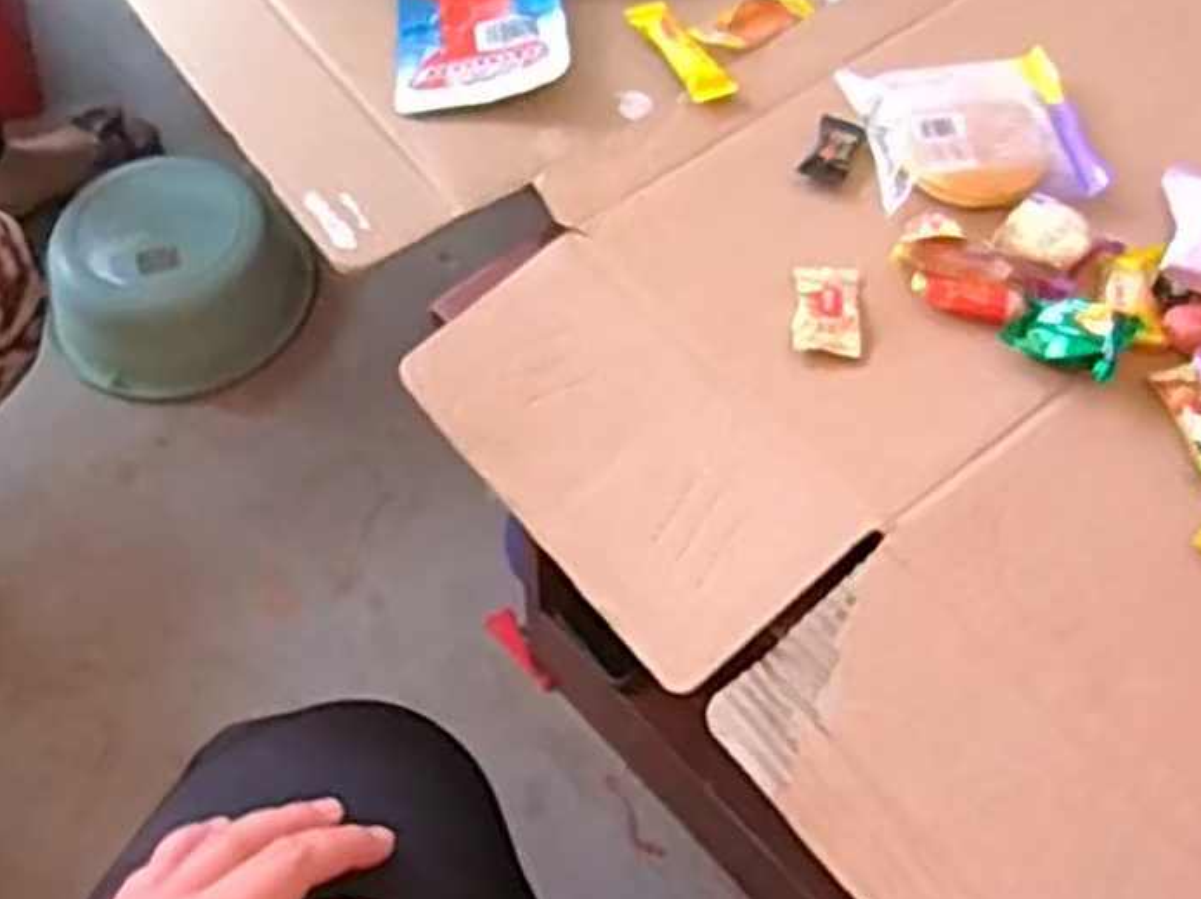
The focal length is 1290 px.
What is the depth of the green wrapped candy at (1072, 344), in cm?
60.5
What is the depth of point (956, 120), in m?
0.665
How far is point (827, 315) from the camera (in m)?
0.625
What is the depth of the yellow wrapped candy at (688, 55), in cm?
72.6
